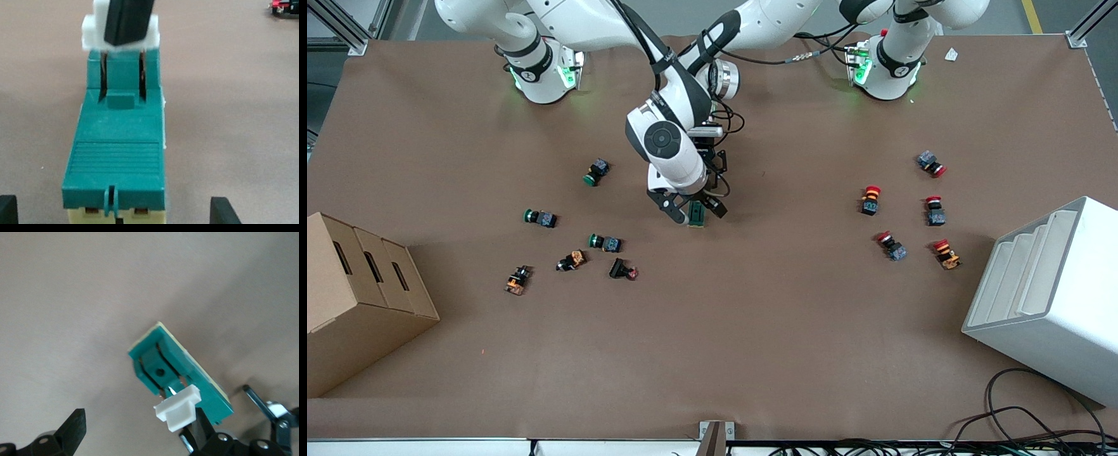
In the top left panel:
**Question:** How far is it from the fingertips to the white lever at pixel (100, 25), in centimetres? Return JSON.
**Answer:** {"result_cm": 9.8}

